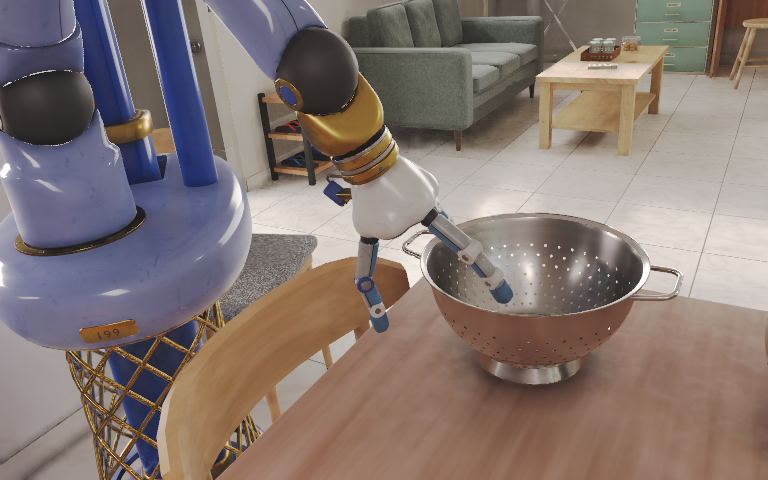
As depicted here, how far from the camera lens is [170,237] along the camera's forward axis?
0.784 meters

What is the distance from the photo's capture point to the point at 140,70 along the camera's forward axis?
6.947ft

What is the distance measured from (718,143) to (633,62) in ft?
2.180

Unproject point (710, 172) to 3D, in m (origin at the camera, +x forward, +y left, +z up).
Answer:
(3.201, -1.647, 0.340)

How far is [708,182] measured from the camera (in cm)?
308.6

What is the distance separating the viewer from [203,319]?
105.7cm

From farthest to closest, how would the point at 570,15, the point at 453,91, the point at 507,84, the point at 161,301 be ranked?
the point at 570,15 → the point at 507,84 → the point at 453,91 → the point at 161,301

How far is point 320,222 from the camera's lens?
304.6 cm

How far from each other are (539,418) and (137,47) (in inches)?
75.36

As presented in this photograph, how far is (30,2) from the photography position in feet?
2.041

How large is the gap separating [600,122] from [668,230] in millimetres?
1199

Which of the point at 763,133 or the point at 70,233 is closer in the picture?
the point at 70,233

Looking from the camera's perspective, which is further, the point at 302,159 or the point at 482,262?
the point at 302,159

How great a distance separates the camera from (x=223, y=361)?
0.746 meters

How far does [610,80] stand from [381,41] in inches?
55.33

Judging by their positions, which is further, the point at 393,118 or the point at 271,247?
the point at 393,118

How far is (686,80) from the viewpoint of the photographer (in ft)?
16.357

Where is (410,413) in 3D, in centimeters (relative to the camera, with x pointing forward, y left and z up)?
(66.1, -2.8, -18.1)

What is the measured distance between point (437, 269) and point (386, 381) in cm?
14.1

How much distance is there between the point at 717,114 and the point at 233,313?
375.8 cm

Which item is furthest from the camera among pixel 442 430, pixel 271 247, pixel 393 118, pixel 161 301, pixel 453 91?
pixel 393 118

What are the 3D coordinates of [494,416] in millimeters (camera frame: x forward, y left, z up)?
(646, -112, -180)

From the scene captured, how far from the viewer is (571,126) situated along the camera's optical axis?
11.958 feet
